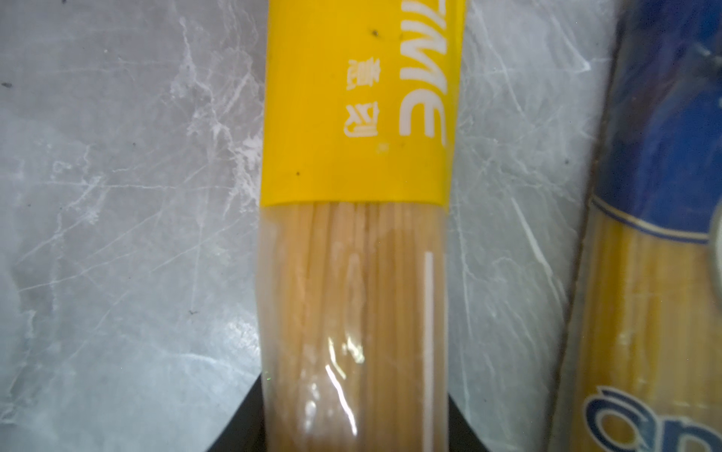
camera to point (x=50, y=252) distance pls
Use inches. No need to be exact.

4 in

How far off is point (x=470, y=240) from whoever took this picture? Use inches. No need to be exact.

4 in

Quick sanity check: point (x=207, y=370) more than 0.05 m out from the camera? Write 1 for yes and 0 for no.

1

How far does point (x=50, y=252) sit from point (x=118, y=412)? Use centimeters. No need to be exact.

7 cm

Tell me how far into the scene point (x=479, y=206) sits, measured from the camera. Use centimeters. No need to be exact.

11 cm

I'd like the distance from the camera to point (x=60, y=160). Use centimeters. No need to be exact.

11 cm

